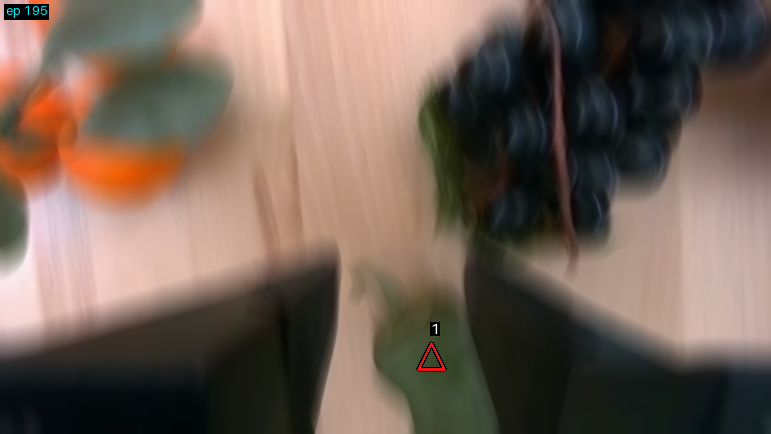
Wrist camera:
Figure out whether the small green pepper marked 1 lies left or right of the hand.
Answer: Right
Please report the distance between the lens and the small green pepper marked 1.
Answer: 135 millimeters
